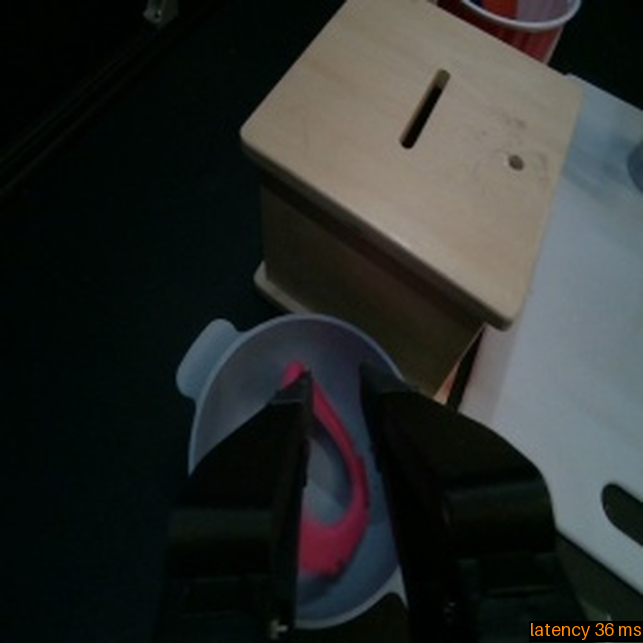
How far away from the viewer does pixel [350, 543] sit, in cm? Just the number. 19.7
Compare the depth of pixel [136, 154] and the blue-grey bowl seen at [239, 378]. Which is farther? pixel [136, 154]
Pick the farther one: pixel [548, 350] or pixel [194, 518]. pixel [548, 350]
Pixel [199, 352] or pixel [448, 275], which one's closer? pixel [448, 275]
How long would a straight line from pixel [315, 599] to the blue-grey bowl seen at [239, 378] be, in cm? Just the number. 9.2
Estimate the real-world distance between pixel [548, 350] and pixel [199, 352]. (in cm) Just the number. 23.5
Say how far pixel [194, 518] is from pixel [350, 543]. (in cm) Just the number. 14.3
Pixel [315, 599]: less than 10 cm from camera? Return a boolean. false
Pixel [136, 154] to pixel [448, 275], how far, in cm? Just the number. 28.6
